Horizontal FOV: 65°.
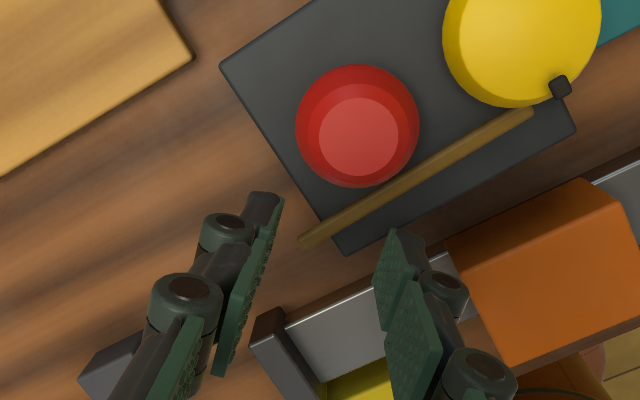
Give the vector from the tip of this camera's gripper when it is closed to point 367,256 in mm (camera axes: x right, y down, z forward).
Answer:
(21, 6, 81)

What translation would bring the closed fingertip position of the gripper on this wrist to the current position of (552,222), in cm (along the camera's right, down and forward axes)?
(8.9, -1.4, 2.7)

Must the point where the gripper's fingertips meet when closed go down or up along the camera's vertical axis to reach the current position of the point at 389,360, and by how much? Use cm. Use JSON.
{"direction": "down", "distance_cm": 2.4}

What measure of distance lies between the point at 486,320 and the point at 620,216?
0.07 meters

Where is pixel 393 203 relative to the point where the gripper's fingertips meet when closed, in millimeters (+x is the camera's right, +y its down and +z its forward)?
(26, -21, 23)

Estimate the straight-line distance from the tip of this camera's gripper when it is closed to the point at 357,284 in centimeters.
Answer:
8.3

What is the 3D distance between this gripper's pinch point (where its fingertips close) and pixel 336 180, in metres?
0.03

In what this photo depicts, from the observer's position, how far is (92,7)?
207 mm

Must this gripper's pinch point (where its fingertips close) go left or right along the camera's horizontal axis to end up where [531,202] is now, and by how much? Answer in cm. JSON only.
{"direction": "right", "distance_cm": 9.0}

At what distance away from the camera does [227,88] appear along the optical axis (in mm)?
226

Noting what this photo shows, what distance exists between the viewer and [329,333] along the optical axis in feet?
0.82

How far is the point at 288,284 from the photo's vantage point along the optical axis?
258 millimetres

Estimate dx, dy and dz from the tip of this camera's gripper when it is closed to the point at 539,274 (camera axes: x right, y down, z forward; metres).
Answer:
(0.084, 0.007, 0.028)

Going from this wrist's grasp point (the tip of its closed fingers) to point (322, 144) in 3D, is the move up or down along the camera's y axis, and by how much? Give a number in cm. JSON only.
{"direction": "up", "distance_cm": 4.1}

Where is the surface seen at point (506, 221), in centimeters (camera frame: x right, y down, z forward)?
(8.1, 0.9, 21.7)

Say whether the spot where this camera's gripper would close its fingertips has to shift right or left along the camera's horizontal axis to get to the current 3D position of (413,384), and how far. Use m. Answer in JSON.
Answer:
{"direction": "right", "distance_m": 0.020}

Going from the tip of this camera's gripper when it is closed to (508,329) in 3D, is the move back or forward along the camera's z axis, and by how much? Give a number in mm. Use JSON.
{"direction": "forward", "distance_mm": 37}

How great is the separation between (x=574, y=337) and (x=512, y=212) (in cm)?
5.7

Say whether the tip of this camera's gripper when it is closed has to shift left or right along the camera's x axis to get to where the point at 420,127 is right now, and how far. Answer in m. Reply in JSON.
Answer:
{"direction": "right", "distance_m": 0.034}

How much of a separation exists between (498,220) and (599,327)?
58 mm
